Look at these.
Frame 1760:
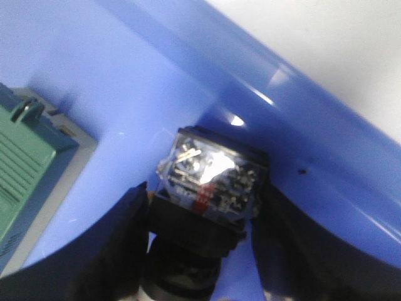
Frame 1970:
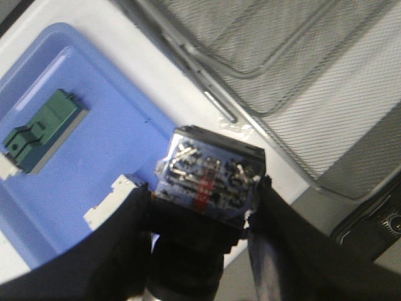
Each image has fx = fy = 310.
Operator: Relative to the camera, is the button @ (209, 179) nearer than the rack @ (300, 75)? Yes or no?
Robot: Yes.
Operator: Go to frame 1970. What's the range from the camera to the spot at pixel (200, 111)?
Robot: 16.2in, roughly.
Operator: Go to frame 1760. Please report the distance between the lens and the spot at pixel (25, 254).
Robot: It's about 6.1in away.
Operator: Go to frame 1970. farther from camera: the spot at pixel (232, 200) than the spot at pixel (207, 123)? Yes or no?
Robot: No.
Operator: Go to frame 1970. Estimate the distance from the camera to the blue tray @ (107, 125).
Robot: 17.0in or so.
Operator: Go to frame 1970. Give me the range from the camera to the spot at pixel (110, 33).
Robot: Around 17.7in.
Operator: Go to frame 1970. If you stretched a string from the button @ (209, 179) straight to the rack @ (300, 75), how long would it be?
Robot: roughly 12.7in
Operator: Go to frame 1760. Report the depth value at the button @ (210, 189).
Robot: 4.1in from the camera.
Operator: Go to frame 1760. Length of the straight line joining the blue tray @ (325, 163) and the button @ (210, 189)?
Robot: roughly 1.6in
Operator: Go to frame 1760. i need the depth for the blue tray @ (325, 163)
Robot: 4.3in.
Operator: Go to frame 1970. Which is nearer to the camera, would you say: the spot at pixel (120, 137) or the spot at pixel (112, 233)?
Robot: The spot at pixel (112, 233), it seems.
